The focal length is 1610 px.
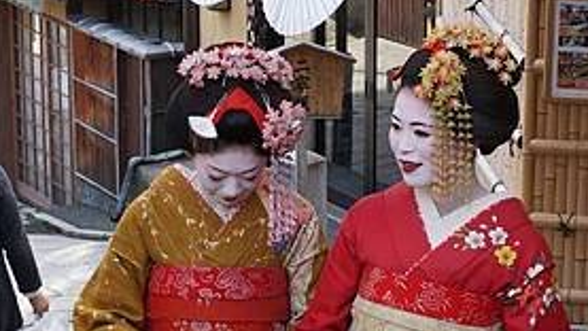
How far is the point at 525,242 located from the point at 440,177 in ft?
1.00

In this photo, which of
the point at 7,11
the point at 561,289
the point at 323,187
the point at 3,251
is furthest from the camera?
the point at 7,11

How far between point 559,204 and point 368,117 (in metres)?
7.13

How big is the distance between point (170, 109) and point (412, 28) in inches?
443

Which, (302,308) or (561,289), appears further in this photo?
(561,289)

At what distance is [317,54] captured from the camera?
1105 cm

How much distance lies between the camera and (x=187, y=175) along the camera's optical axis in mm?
5097

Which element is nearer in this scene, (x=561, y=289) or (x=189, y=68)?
(x=189, y=68)

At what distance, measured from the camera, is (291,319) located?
5.07 meters

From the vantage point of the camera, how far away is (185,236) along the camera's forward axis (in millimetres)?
5013

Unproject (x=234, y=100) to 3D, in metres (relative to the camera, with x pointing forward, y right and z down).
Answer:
(4.96, -0.18, -0.20)

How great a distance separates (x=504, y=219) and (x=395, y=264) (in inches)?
13.0

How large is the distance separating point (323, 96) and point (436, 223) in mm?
6787

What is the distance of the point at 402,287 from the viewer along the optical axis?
4519mm

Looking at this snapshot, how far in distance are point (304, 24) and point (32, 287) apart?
4574 mm

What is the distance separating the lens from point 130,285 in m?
5.04

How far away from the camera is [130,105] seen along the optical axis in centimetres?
1873

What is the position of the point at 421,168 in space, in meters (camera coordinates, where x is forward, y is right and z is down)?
(4.59, 0.36, 0.01)

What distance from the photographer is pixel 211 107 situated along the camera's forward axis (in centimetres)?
499

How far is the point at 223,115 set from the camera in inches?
194

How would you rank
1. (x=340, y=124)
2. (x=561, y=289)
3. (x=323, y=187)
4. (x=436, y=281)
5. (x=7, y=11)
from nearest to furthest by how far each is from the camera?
(x=436, y=281) → (x=561, y=289) → (x=323, y=187) → (x=340, y=124) → (x=7, y=11)

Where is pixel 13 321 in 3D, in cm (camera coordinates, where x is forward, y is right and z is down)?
(749, -130, 72)

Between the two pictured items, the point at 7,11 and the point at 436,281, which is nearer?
the point at 436,281
